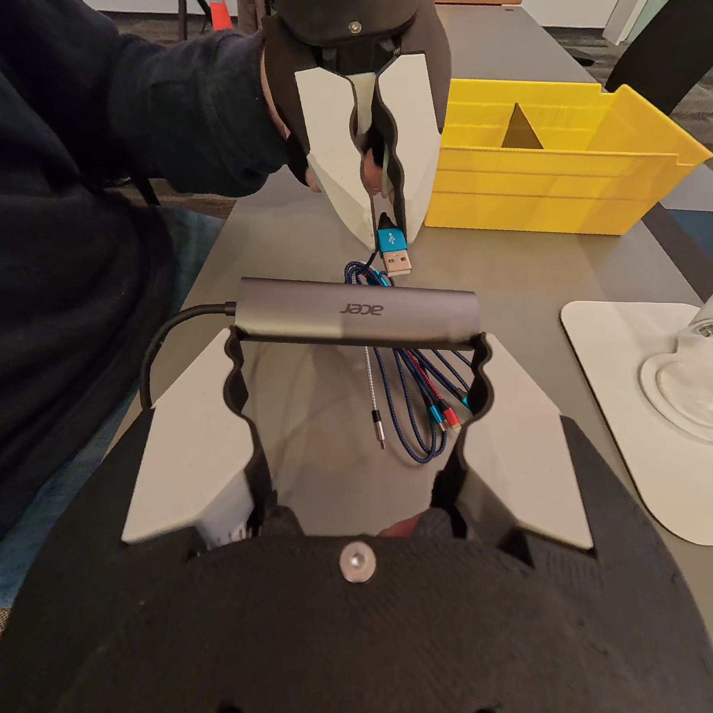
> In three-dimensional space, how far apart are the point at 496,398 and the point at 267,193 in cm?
47.0
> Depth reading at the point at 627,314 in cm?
32.0
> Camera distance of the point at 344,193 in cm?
14.7
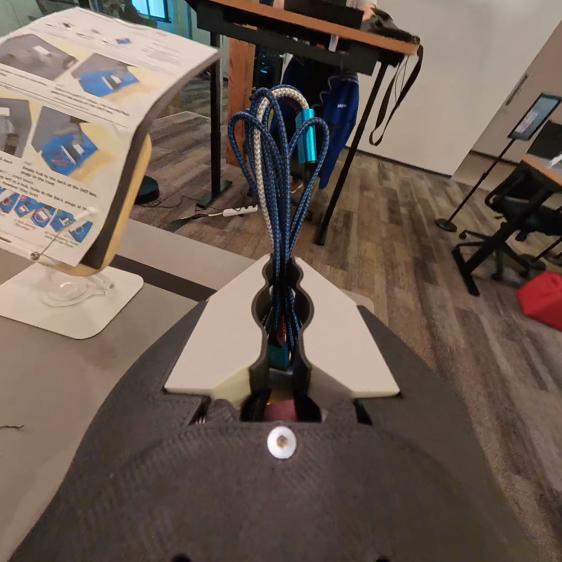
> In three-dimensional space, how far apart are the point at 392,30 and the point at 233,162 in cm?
194.8
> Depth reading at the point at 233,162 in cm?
268.5
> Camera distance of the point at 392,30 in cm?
105.7
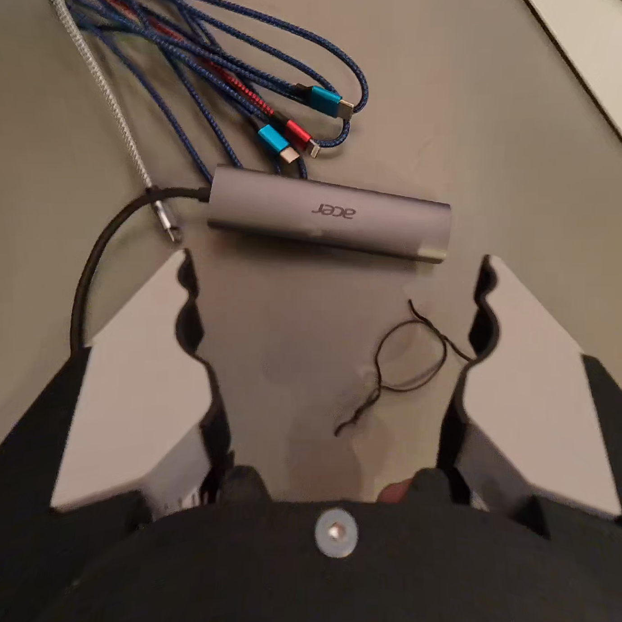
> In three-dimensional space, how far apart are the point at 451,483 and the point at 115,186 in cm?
21.4
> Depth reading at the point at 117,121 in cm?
18.6
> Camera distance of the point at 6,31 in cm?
19.2
